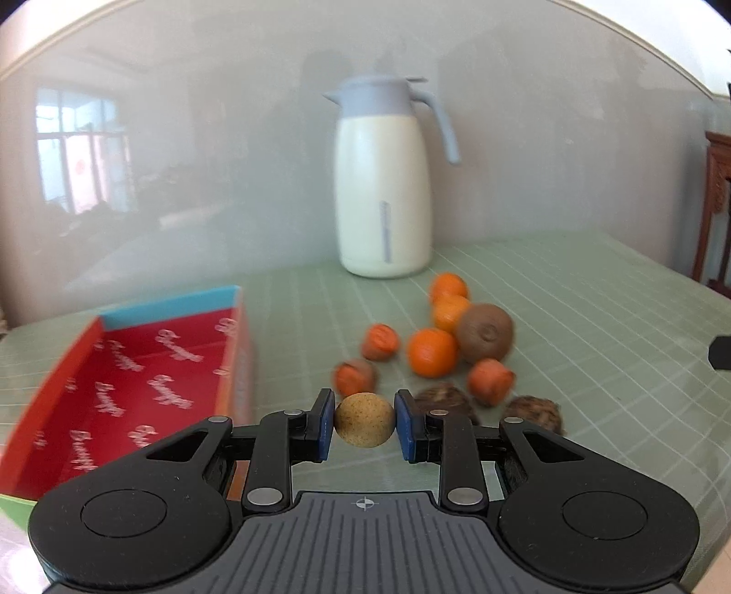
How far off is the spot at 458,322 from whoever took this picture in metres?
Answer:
0.250
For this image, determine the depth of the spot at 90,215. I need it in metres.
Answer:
0.420
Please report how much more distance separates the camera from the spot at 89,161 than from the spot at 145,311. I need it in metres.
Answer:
0.092
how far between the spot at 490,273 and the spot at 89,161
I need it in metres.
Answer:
0.657
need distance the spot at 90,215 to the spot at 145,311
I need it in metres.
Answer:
0.323
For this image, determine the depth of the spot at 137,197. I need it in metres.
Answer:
0.434
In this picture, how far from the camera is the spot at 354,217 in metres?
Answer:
0.416
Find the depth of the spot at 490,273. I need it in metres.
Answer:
0.434
